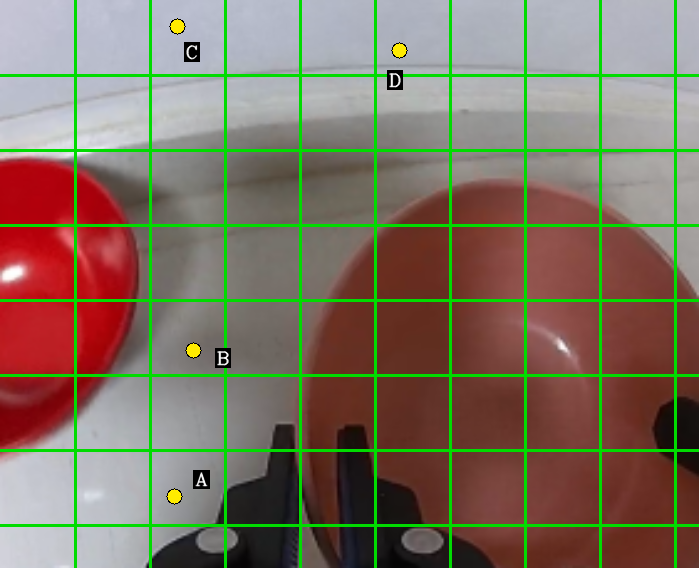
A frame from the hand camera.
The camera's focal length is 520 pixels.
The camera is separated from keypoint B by 22 cm.
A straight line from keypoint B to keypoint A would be 6 cm long.
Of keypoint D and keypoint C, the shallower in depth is keypoint C.
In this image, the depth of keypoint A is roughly 18 cm.
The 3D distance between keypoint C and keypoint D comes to 11 cm.
